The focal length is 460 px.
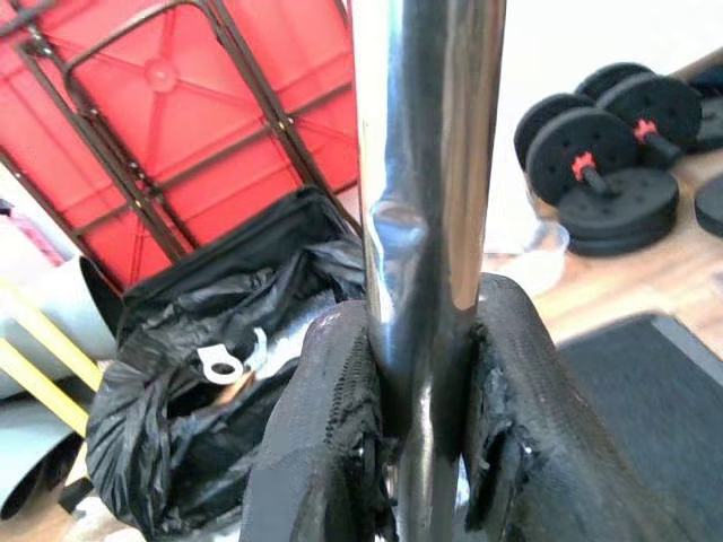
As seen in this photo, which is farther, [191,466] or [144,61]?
[144,61]

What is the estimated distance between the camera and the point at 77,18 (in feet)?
3.085

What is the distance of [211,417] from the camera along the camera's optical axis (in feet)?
2.032

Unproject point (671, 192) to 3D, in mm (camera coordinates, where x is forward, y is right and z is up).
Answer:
(792, 536, 126)

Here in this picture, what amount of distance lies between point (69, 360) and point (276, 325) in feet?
1.758

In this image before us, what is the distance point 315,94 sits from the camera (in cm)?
104.5

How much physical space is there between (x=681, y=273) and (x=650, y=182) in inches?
7.71

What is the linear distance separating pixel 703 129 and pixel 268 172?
0.940 metres

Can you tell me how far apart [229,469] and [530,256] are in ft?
2.147

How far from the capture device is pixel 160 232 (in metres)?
1.086

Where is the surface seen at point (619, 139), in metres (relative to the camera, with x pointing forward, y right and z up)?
(0.893, 0.502, 0.245)

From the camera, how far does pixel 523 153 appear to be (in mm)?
1038

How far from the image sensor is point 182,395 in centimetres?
71.6

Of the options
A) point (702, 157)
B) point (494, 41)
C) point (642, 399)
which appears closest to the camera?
point (494, 41)

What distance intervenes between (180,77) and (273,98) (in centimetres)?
21.9

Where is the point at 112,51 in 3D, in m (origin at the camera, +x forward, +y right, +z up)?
(0.963, -0.525, 0.450)

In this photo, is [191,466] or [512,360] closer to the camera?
[512,360]

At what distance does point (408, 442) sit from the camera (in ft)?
0.257

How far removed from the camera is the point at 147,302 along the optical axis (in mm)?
887

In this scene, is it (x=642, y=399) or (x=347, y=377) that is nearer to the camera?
(x=347, y=377)

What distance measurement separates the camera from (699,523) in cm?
45.6

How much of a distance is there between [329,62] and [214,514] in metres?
0.892

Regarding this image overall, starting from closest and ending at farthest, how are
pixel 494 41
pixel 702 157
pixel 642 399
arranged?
1. pixel 494 41
2. pixel 642 399
3. pixel 702 157
